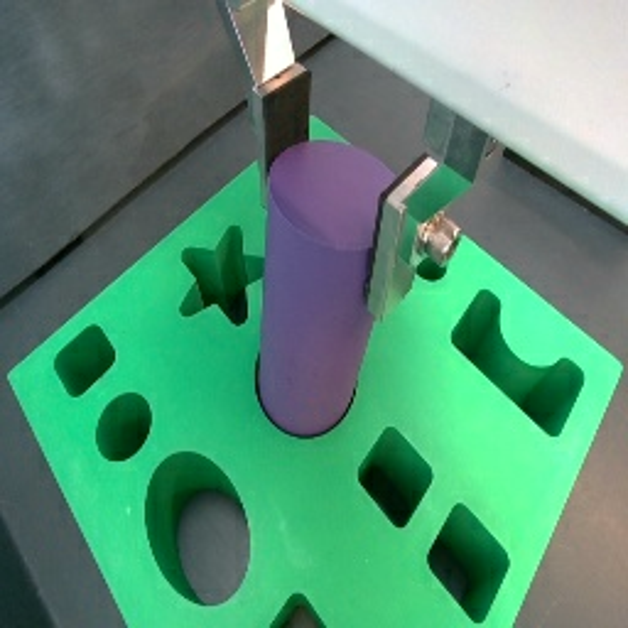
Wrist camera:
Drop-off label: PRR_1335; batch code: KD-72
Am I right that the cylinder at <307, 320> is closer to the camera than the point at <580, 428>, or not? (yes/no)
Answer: Yes
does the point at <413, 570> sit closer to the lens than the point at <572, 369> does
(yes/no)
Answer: Yes
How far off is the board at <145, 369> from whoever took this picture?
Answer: 19.8 centimeters
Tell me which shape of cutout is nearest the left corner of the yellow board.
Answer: The board is green; a rounded square.
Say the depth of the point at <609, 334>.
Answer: 26.5 centimeters
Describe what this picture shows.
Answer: A metal gripper holds a purple cylinder in a round hole of a green board that has other shaped cutouts, on a dark grey surface.
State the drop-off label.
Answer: PRR_1335
